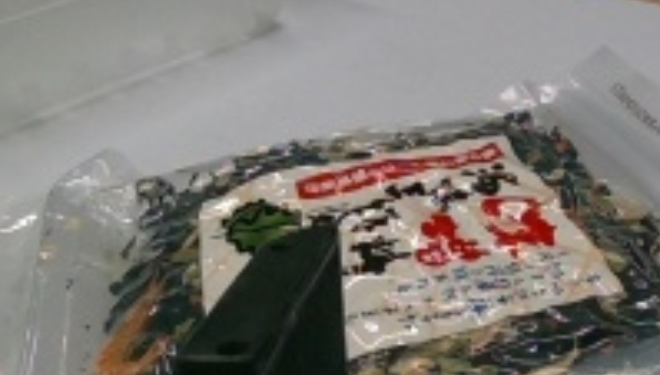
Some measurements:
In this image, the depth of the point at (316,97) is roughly 37.4 cm.
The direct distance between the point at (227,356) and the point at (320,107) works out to 29.9 cm.
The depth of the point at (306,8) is 48.3 cm.
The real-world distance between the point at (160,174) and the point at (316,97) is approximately 10.5 cm.
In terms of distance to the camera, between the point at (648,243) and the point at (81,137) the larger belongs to the point at (81,137).
